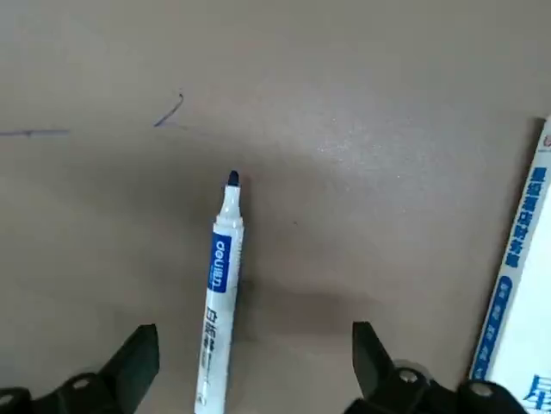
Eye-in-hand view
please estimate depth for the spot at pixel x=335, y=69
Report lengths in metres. approximately 0.158 m
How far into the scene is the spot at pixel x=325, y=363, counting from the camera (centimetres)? approximately 17.7 cm
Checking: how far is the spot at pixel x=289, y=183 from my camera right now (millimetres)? approximately 165 mm
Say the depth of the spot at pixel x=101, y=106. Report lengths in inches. approximately 6.4 in
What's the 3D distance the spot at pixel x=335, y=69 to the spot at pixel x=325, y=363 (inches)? approximately 5.9 in
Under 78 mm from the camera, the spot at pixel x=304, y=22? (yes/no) no
